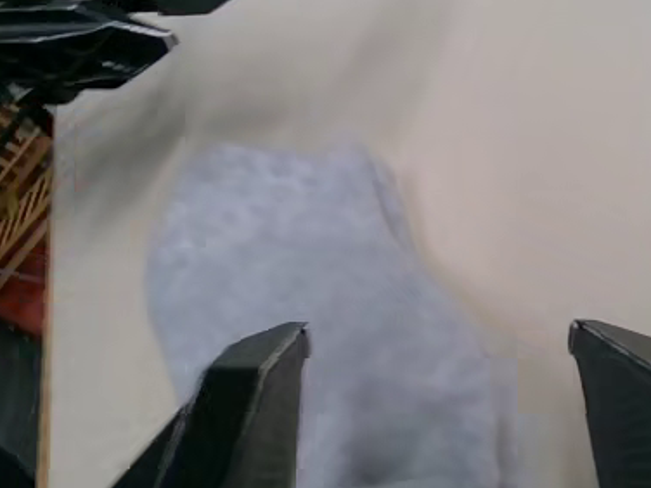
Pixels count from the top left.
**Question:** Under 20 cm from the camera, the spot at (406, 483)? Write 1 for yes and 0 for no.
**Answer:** 1

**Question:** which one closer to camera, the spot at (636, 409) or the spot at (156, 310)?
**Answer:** spot at (636, 409)

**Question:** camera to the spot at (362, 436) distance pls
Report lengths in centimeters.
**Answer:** 13.5

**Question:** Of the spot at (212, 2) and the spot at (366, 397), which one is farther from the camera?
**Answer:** spot at (212, 2)

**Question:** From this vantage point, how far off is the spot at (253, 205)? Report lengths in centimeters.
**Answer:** 22.3

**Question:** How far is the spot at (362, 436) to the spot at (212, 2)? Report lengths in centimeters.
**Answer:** 18.7

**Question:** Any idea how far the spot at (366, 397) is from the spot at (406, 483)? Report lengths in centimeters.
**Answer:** 2.1

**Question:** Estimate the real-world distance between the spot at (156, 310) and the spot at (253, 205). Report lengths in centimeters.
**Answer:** 4.5

